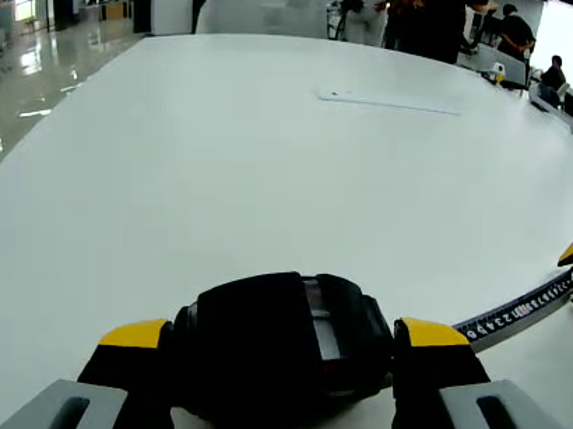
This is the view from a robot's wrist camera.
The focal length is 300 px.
Camera-to-case located at (x=281, y=343) range?
Answer:
7.8 centimeters
From where the camera stands, is the spot at pixel (x=167, y=45) or the spot at pixel (x=327, y=153) closer?
Answer:
the spot at pixel (x=327, y=153)
Tell me how far into the scene the spot at pixel (x=236, y=270) sits, measured from the camera.
Answer:
19.4 centimeters
Say the depth of the spot at pixel (x=368, y=309).
Answer:
9.2 centimeters
How far off is the spot at pixel (x=119, y=228) from whoever took this picture?
Answer:
20.5 centimeters
Estimate the distance from the camera to the spot at pixel (x=126, y=21).
Answer:
386.1 centimeters
